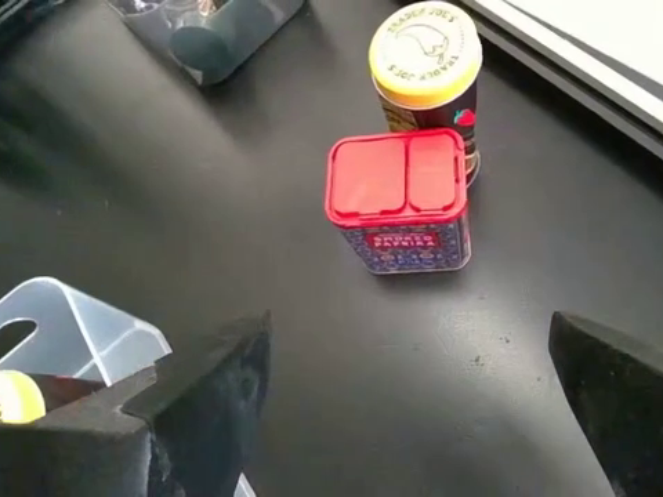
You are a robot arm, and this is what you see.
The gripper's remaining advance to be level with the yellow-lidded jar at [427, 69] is 11.2 cm.
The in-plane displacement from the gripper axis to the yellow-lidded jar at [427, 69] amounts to 1.3 cm right and 6.1 cm up.
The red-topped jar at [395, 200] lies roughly 10.3 cm from the fingertips.
